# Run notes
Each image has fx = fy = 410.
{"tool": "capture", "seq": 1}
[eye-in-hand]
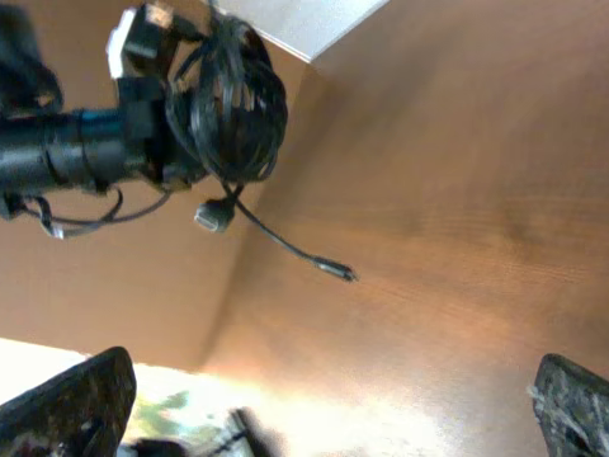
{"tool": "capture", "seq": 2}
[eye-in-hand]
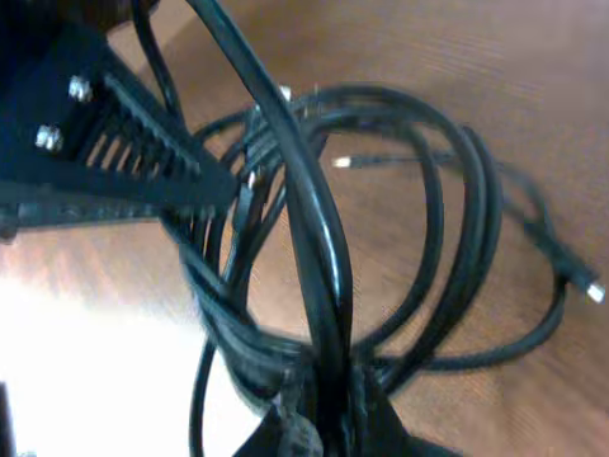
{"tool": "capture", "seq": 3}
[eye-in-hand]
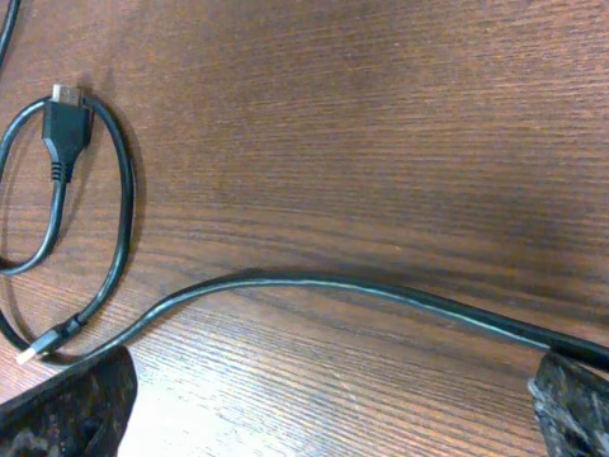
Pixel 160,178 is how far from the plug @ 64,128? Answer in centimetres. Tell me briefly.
Roughly 7.3 centimetres.
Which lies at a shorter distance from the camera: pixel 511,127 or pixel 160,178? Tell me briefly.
Pixel 511,127, it seems.
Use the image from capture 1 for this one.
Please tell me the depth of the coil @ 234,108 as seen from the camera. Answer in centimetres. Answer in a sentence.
It's roughly 25.6 centimetres from the lens.
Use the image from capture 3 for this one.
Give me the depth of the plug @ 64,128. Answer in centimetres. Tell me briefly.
Roughly 23.4 centimetres from the viewpoint.
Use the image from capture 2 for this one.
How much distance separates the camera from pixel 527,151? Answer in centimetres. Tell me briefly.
Looks like 26.7 centimetres.
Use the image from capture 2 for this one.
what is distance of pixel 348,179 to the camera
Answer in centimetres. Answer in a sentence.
It's roughly 33.8 centimetres from the lens.
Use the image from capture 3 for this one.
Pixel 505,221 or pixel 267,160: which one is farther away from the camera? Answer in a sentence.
Pixel 267,160 is more distant.
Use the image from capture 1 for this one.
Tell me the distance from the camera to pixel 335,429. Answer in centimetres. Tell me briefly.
About 42.4 centimetres from the camera.
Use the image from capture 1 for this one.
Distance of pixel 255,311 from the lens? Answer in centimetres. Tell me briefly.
About 76.6 centimetres from the camera.
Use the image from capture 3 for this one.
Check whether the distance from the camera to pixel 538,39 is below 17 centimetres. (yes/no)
Yes
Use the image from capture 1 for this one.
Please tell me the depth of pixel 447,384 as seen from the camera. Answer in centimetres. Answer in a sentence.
Its depth is about 31.3 centimetres.
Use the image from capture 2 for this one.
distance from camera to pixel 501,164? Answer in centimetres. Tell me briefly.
27.2 centimetres, roughly.
